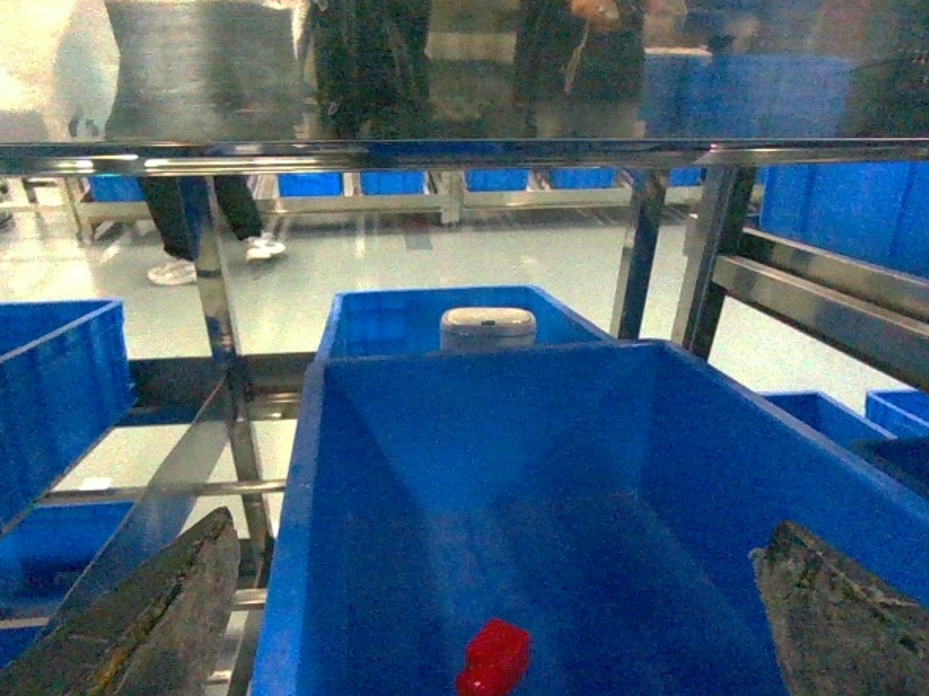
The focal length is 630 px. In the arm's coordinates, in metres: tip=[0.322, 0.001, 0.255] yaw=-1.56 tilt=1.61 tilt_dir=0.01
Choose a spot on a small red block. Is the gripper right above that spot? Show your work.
Small red block: at (494, 662)
Spot straight below the gripper: below the image
Offset right in the image ≈ 0.018 m
Offset up in the image ≈ 0.209 m
Image right, in the arm's axes = (cos(yaw), sin(yaw)) = (cos(-1.56), sin(-1.56)) = (0.011, -1.000)
Image up, in the arm's axes = (-sin(yaw), cos(yaw)) = (1.000, 0.011)
Move = offset right × image right + offset up × image up = 0.018 × (0.011, -1.000) + 0.209 × (1.000, 0.011) = (0.209, -0.016) m
Goal = tip + move = (0.322, 0.001) + (0.209, -0.016) = (0.531, -0.015) m
Distance to move = √(0.209² + (-0.016)²) = 0.210 m
Lined up (within 0.02 m)? 0.210 ≥ 0.02, so no
